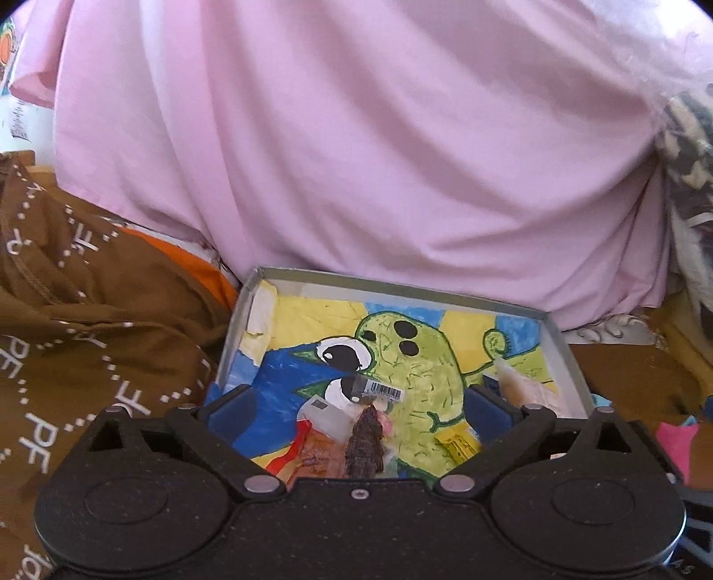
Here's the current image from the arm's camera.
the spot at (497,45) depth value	24.5 centimetres
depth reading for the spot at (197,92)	21.9 centimetres
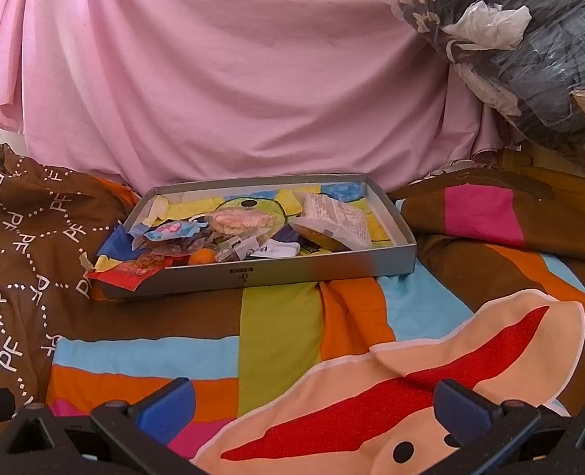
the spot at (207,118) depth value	57.6 centimetres
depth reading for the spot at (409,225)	43.1 centimetres
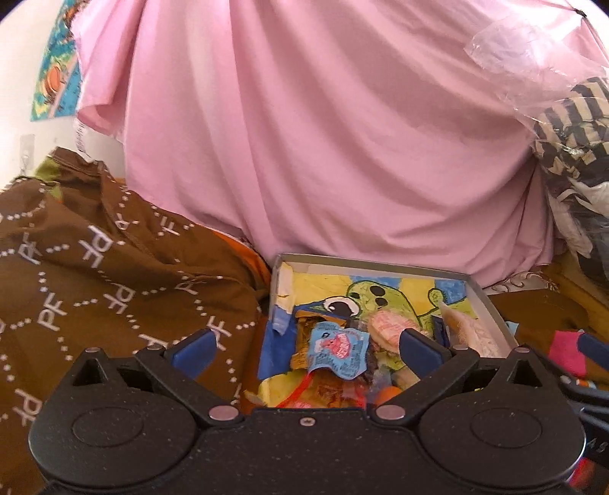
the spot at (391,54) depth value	34.5 centimetres
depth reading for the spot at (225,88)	32.1 centimetres
